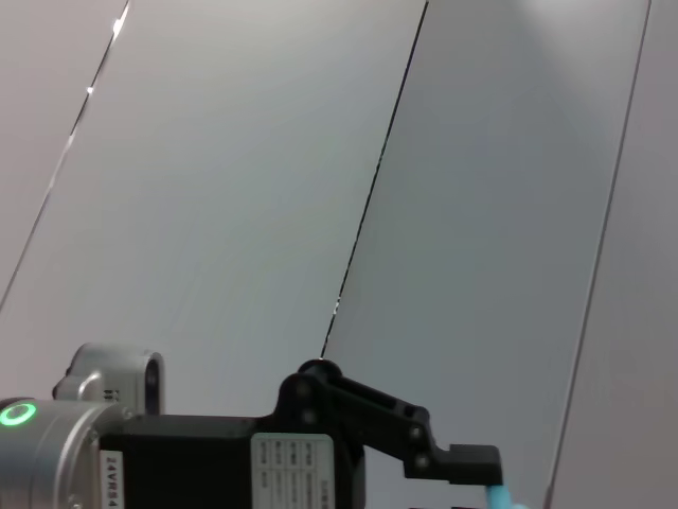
Along the camera's viewing axis, the point at (279, 171) is 34.1 inches out.
Along the camera's viewing axis, the point at (272, 62) is 34.1 inches out.
When the point at (502, 347) and the point at (431, 267) are compared by camera distance, the farther is the point at (431, 267).
Comparing the point at (81, 23) and the point at (384, 34), the more distant object is the point at (384, 34).
From where the picture was taken, the point at (341, 355) is about 33.9 inches away.
